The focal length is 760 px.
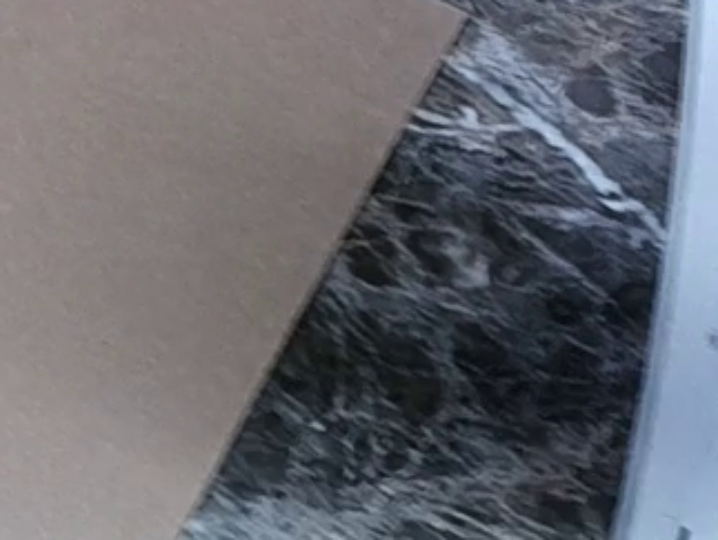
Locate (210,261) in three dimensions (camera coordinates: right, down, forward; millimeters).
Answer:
(-42, -3, 214)

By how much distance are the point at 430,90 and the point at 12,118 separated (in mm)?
132

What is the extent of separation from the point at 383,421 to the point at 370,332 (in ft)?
0.08

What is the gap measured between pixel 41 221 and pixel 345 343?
0.10 m

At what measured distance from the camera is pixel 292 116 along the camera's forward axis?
22.1 cm

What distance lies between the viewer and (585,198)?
0.21m

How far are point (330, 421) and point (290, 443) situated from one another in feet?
0.04

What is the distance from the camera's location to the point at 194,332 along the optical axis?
0.21 metres

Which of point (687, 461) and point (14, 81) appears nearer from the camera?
point (687, 461)

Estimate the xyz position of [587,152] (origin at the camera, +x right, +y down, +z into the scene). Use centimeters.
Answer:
(6.7, -3.5, 21.6)

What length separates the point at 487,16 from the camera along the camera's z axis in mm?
225

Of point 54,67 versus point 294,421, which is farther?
point 54,67

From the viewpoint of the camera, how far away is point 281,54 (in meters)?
0.23

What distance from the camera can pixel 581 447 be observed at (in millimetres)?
201

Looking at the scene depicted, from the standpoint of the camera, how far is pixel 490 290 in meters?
0.21

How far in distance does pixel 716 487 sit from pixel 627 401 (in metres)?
0.04

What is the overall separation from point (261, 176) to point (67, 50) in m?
0.08

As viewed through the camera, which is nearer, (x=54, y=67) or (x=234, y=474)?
(x=234, y=474)

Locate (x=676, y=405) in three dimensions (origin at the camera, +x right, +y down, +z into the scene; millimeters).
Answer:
(91, 38, 202)

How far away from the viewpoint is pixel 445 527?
0.652ft

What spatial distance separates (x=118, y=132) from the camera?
222mm
